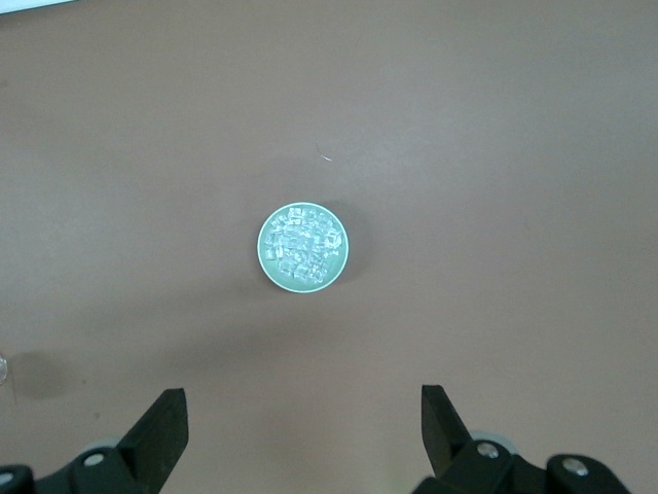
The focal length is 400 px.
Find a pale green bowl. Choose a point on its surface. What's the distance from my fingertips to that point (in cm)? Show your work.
Where the fingertips would meet: pixel (305, 393), depth ≈ 16.4 cm
Pale green bowl: pixel (289, 283), depth ≈ 59.8 cm
Forward = object depth - fingertip depth = 59.8 - 16.4 = 43.4 cm
Right of the fingertips ≈ -5.2 cm
Down from the fingertips ≈ -0.8 cm
Total distance = √(forward² + right² + down²) = √(43.4² + (-5.2)² + (-0.8)²) = 43.7 cm
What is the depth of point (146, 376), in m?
0.658
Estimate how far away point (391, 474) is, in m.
0.682
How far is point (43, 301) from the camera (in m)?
0.643
